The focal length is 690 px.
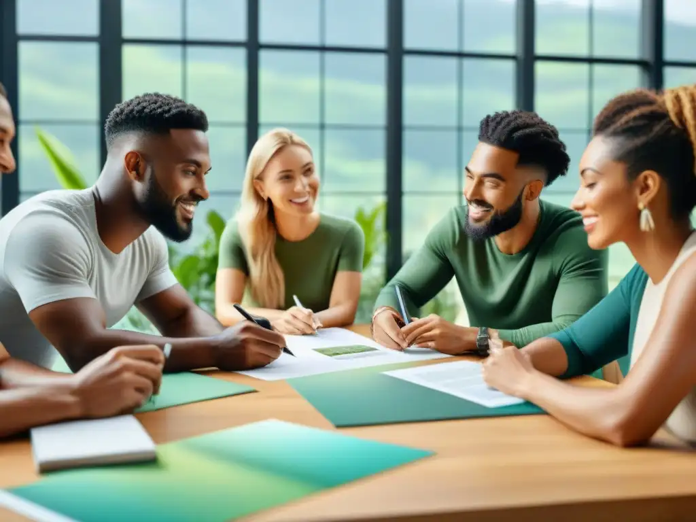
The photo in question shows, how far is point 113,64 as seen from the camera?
4.29 m

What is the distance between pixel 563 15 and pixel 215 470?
12809mm

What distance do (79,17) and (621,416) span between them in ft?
31.4

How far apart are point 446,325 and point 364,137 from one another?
10.5 metres

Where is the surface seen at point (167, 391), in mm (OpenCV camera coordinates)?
(-360, 261, 1372)

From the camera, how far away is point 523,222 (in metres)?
2.14

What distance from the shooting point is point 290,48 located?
454 centimetres

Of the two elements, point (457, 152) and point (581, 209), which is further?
point (457, 152)

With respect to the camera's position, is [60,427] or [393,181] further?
[393,181]

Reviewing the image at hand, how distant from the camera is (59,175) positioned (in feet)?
13.3

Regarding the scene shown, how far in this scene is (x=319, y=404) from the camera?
1.28m

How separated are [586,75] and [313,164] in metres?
8.24

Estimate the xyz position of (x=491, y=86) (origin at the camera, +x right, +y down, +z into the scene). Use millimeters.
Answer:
(2374, -2892, 11422)

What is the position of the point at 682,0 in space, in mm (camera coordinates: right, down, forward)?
(3383, -2634, 6957)

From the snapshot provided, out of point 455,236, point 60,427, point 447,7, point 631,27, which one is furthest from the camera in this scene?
point 631,27

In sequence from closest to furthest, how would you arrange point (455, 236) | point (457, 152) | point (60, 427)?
point (60, 427), point (455, 236), point (457, 152)

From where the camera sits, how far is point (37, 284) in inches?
57.6

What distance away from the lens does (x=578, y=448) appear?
1.06 meters

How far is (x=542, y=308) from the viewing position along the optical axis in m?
2.15

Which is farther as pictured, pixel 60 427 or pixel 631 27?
pixel 631 27

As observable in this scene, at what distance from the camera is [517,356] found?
1.33 metres

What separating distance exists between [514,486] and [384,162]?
3985 millimetres

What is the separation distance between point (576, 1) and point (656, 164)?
16.0 ft
